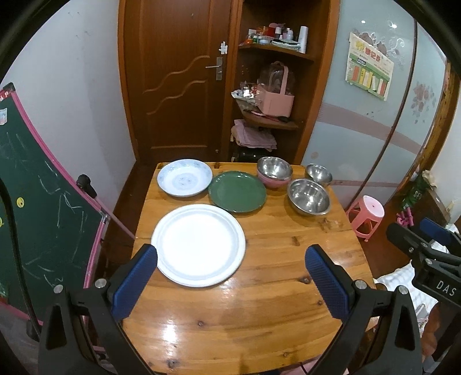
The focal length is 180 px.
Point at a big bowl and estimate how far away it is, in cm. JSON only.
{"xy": [309, 195], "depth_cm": 55.1}
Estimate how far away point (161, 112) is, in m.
1.311
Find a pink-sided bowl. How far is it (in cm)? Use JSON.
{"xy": [274, 171], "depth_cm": 59.4}
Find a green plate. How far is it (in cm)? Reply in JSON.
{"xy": [237, 191], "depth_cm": 55.7}
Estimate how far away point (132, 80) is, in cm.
104.8
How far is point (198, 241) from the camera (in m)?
0.432
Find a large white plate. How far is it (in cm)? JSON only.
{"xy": [198, 244], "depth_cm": 42.6}
